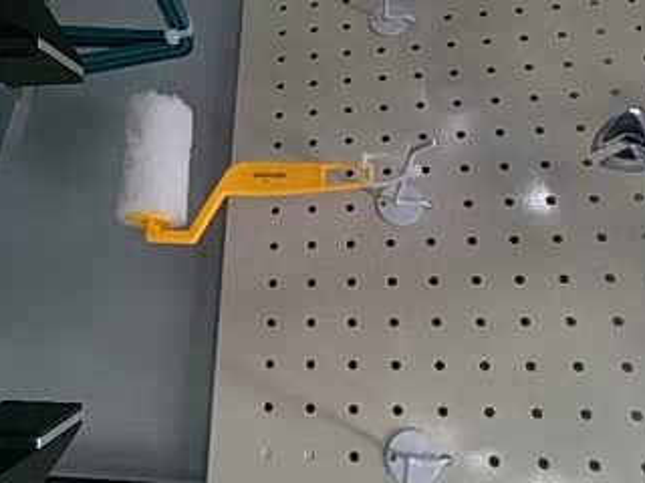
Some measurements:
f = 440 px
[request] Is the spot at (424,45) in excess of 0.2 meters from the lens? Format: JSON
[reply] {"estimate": true}
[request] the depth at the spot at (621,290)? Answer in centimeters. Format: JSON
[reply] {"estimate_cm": 30.1}
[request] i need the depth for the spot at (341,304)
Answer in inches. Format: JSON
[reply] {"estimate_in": 12.3}
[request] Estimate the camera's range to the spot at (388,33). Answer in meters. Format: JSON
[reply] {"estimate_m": 0.380}
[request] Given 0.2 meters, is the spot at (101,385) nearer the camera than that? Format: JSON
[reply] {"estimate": false}
